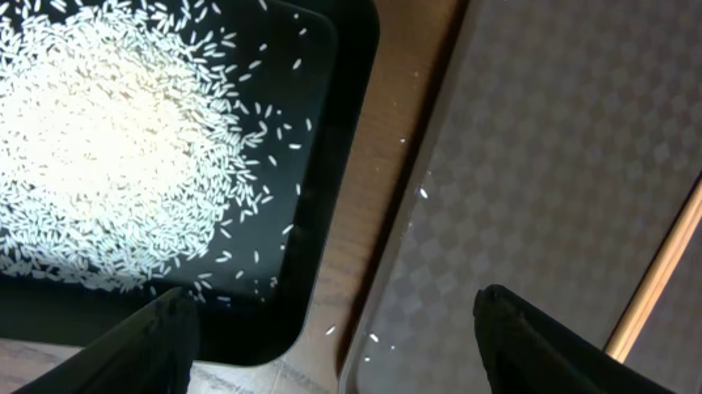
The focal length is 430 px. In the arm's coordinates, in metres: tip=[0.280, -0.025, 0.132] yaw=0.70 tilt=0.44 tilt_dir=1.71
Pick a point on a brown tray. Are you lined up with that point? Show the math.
Brown tray: pixel (566, 119)
Going straight down, the gripper lands at: (268, 199)
Offset right in the picture ≈ 0.186 m
Offset up in the picture ≈ 0.044 m
Picture right, in the arm's axes = (cos(yaw), sin(yaw)) = (cos(0.70), sin(0.70)) = (0.765, 0.644)
Picture up, in the arm's axes = (-sin(yaw), cos(yaw)) = (-0.644, 0.765)
Move = offset right × picture right + offset up × picture up = 0.186 × (0.765, 0.644) + 0.044 × (-0.644, 0.765) = (0.114, 0.153) m
Target = tip + move = (0.280, -0.025) + (0.114, 0.153) = (0.394, 0.128) m
Distance to move = √(0.114² + 0.153²) = 0.191 m
Lined up (within 0.02 m)? 0.191 ≥ 0.02, so no
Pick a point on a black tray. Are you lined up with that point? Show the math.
Black tray: pixel (330, 185)
Going straight down, the gripper lands at: (268, 199)
Offset right in the picture ≈ 0.029 m
Offset up in the picture ≈ 0.010 m
Picture right, in the arm's axes = (cos(yaw), sin(yaw)) = (cos(0.70), sin(0.70)) = (0.765, 0.644)
Picture up, in the arm's axes = (-sin(yaw), cos(yaw)) = (-0.644, 0.765)
Move = offset right × picture right + offset up × picture up = 0.029 × (0.765, 0.644) + 0.010 × (-0.644, 0.765) = (0.016, 0.026) m
Target = tip + move = (0.280, -0.025) + (0.016, 0.026) = (0.296, 0.001) m
Distance to move = √(0.016² + 0.026²) = 0.031 m
Lined up (within 0.02 m)? 0.031 ≥ 0.02, so no
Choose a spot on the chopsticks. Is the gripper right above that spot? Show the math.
Chopsticks: pixel (679, 249)
Going straight down, the gripper lands at: (268, 199)
Offset right in the picture ≈ 0.288 m
Offset up in the picture ≈ -0.046 m
Picture right, in the arm's axes = (cos(yaw), sin(yaw)) = (cos(0.70), sin(0.70)) = (0.765, 0.644)
Picture up, in the arm's axes = (-sin(yaw), cos(yaw)) = (-0.644, 0.765)
Move = offset right × picture right + offset up × picture up = 0.288 × (0.765, 0.644) + (-0.046) × (-0.644, 0.765) = (0.250, 0.150) m
Target = tip + move = (0.280, -0.025) + (0.250, 0.150) = (0.530, 0.125) m
Distance to move = √(0.250² + 0.150²) = 0.292 m
Lined up (within 0.02 m)? 0.292 ≥ 0.02, so no
